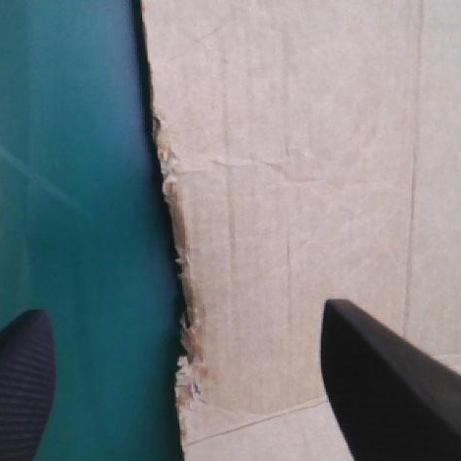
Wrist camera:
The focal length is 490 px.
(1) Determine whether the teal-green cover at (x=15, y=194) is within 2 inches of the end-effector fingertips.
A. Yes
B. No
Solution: B
